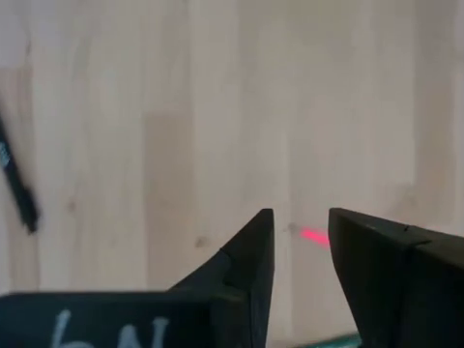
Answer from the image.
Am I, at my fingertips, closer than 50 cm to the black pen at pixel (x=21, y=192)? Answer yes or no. Yes.
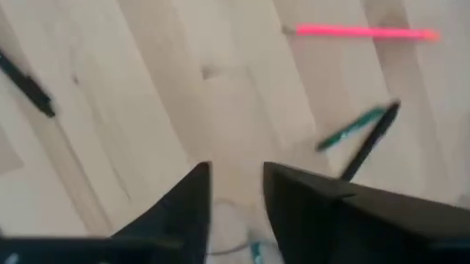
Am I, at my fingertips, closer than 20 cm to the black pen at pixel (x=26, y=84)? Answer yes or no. No.
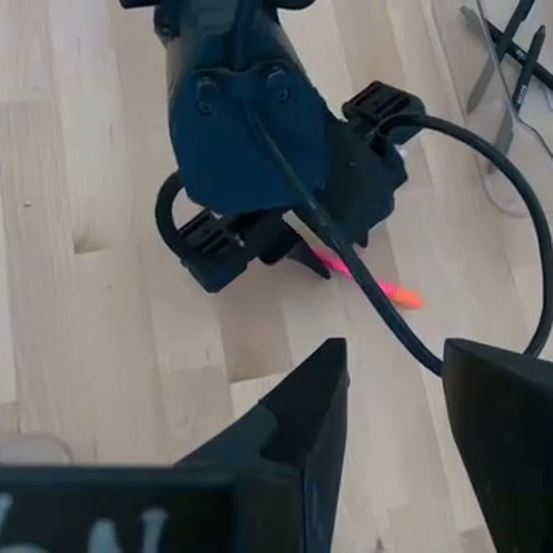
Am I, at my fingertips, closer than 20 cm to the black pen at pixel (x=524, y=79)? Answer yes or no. No.
